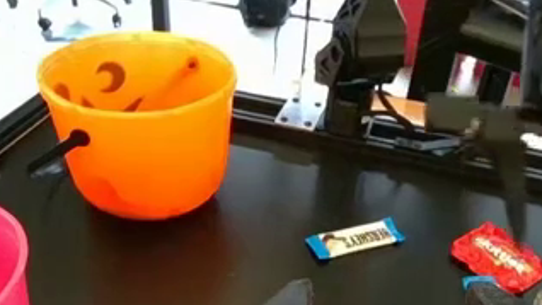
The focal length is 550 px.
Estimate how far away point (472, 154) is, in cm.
65.1
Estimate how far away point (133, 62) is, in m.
0.573
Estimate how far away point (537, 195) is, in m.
0.645
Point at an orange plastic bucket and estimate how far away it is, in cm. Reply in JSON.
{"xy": [135, 87], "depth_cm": 58.3}
